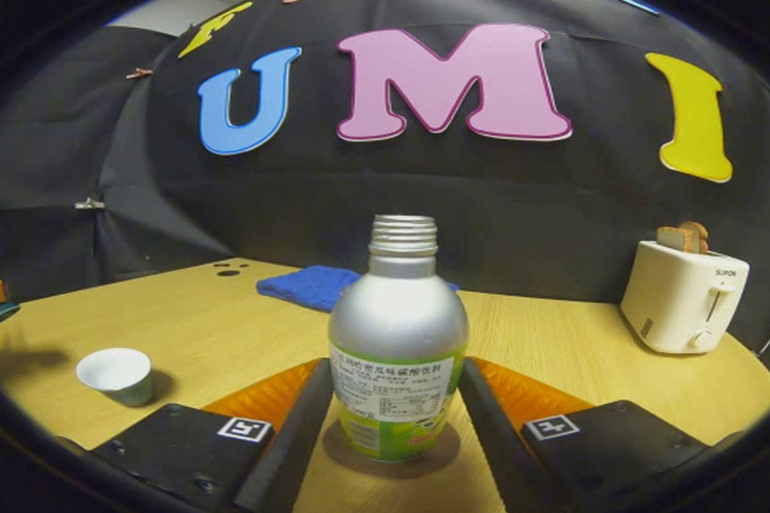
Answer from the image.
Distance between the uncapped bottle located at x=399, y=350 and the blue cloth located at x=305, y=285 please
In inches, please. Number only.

14.3

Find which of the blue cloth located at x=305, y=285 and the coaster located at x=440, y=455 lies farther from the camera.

blue cloth

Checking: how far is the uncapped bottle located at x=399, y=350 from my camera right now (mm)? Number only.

105

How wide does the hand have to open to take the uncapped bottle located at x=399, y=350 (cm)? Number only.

5.9

